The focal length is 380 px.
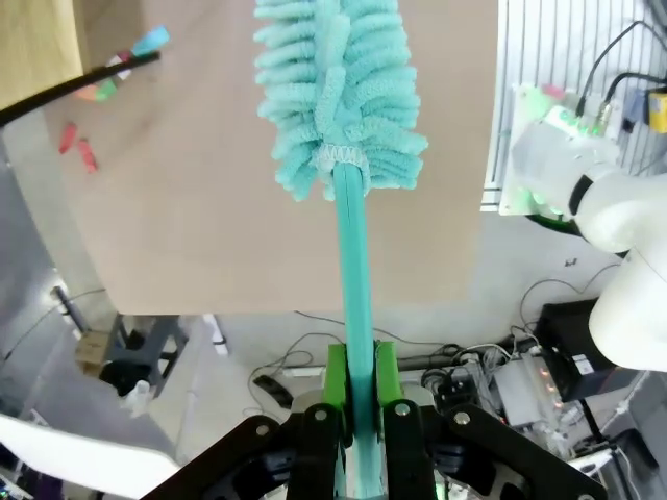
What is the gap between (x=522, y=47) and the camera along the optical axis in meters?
0.479

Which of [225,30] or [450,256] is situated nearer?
[225,30]

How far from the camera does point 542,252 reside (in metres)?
1.639

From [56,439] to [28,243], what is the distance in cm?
124.4

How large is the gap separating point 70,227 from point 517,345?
2.495 m

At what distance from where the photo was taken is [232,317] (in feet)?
6.043

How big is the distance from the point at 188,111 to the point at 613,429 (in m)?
4.297

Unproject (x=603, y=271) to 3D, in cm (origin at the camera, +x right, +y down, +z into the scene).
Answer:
(143.1, 3.2, 172.2)

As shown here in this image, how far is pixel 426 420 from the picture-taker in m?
0.106

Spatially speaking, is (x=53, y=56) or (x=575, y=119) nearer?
(x=53, y=56)

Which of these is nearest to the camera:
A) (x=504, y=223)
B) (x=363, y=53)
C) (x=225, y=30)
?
(x=363, y=53)

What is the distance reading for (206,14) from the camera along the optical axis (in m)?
0.333

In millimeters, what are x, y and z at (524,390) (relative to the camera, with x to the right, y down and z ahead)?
(1079, 737, 1972)

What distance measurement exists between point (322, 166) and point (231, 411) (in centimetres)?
259.3

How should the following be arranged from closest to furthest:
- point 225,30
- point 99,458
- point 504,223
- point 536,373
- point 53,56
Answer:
point 53,56 < point 225,30 < point 99,458 < point 504,223 < point 536,373

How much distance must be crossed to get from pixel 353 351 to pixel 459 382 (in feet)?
6.673

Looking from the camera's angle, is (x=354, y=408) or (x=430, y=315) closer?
(x=354, y=408)

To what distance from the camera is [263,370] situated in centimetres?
210.4

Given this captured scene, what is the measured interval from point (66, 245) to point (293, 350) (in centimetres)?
133.5

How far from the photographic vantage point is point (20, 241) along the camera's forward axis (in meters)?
1.490

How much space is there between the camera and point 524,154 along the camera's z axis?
547mm

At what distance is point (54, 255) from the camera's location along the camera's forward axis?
156.6 centimetres

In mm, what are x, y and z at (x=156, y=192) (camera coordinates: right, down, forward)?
(-251, -99, 462)
